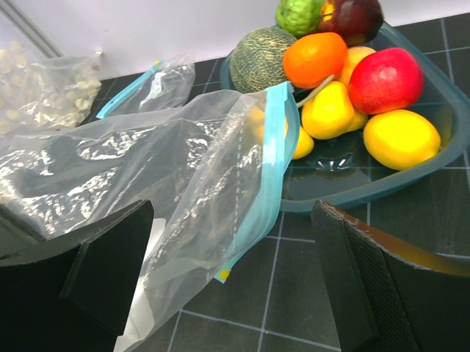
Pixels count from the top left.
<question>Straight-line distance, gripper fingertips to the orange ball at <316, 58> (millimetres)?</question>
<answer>274 millimetres.</answer>
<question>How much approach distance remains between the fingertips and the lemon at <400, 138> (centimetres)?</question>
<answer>15.1 centimetres.</answer>
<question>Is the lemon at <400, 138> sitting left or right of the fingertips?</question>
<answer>Right.</answer>
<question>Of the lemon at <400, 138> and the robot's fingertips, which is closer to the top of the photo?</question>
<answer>The lemon at <400, 138>.</answer>
